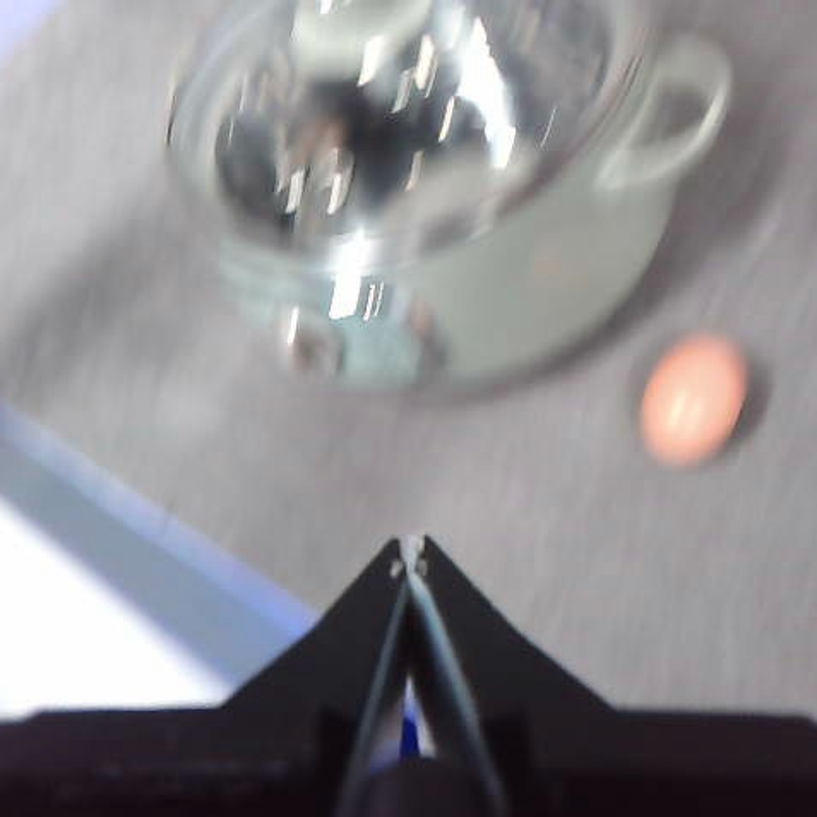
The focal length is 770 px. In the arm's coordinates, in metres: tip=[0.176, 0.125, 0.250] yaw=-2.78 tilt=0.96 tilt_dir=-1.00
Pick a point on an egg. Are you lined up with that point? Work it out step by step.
Egg: at (694, 398)
Where the gripper would land if lowered vertically: (569, 762)
Gap right in the picture ≈ 0.076 m
Gap up in the picture ≈ 0.141 m
Picture right, in the arm's axes = (cos(yaw), sin(yaw)) = (cos(-2.78), sin(-2.78)) = (-0.935, -0.354)
Picture up, in the arm's axes = (-sin(yaw), cos(yaw)) = (0.354, -0.935)
Move = gap right · picture right + gap up · picture up = 0.076 · (-0.935, -0.354) + 0.141 · (0.354, -0.935) = (-0.021, -0.159) m
Target = tip + move = (0.176, 0.125) + (-0.021, -0.159) = (0.155, -0.034) m
Distance to move = √((-0.021)² + (-0.159)²) = 0.160 m
Lined up (within 0.02 m)? 0.160 ≥ 0.02, so no
